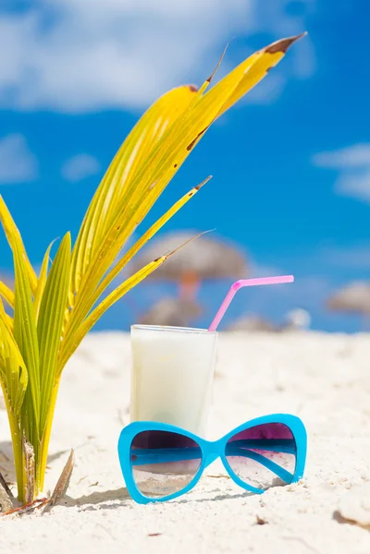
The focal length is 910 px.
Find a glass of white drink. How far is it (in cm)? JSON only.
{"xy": [172, 375], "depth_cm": 72.2}
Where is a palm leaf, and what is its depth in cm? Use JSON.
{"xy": [171, 161], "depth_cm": 69.0}
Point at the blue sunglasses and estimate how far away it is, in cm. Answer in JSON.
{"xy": [191, 454], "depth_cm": 72.7}
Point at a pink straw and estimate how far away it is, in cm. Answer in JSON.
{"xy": [241, 285], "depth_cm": 73.8}
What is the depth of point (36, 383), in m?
0.707
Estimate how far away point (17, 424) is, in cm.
71.1
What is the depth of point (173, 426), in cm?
71.0
